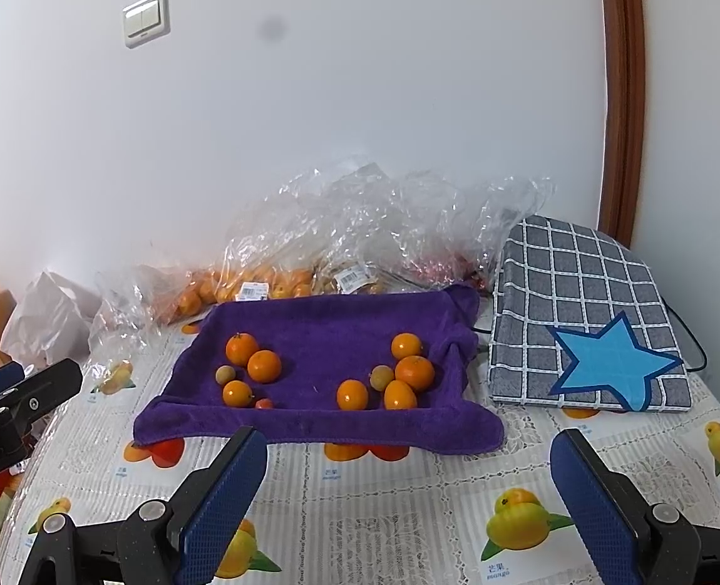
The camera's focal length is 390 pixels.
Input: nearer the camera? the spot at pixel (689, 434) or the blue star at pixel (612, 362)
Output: The spot at pixel (689, 434)
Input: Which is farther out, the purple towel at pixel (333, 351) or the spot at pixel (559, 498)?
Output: The purple towel at pixel (333, 351)
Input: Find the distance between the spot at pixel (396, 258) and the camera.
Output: 56.2cm
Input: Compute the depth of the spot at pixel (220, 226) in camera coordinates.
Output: 65.9cm
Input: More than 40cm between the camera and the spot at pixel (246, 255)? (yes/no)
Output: Yes
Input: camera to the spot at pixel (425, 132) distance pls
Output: 58.7cm
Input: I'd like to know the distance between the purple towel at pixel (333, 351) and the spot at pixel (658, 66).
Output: 68.4cm
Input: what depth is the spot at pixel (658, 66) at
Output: 40.6cm
